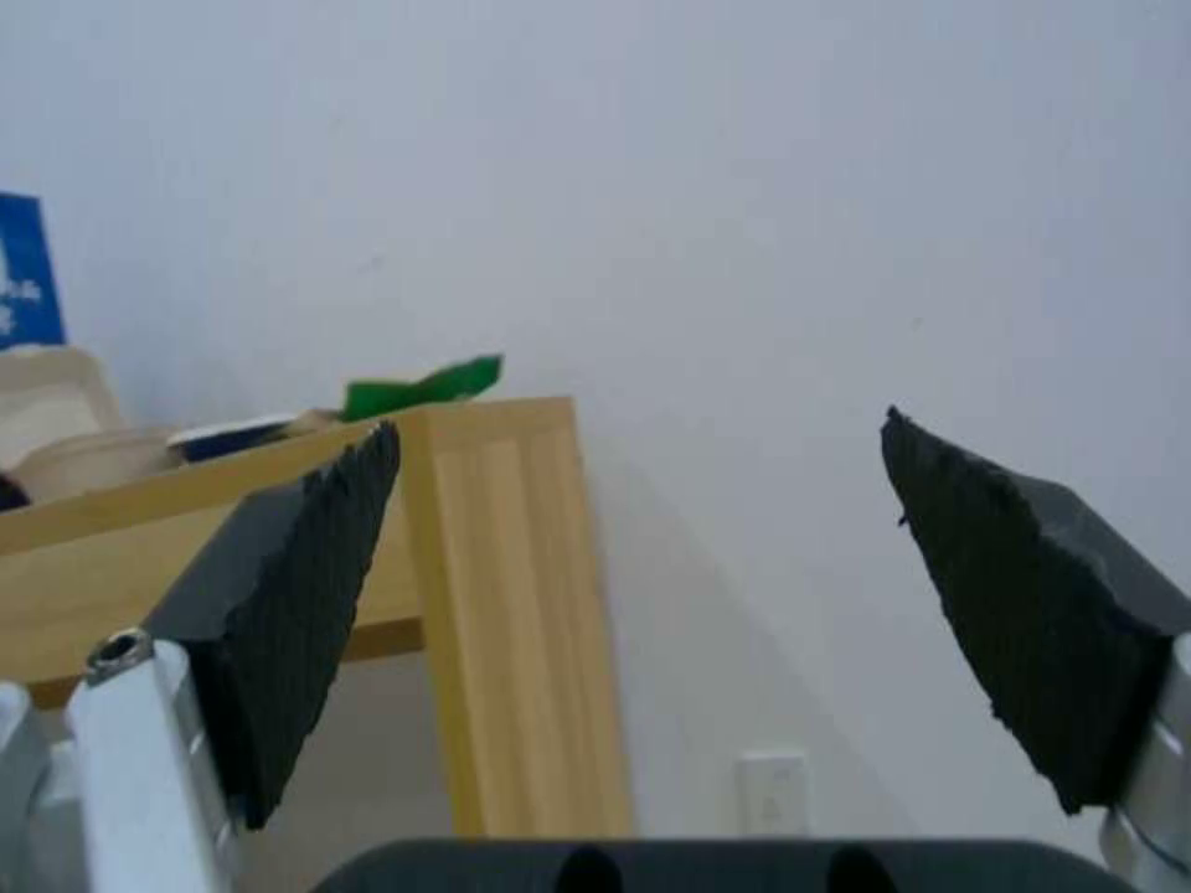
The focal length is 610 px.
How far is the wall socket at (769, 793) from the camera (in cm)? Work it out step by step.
Actual size ≈ 9.1 cm
Edges: (739, 794), (809, 792)
Size in pixels = √((809 - 739)² + (794 - 792)²) = 70 px
Distance from the camera = focal length · actual size / size in pixels = 610 · 9.1 / 70 = 79.3 cm
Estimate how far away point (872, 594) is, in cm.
76.5
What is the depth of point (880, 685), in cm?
77.0
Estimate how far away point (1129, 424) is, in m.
0.691
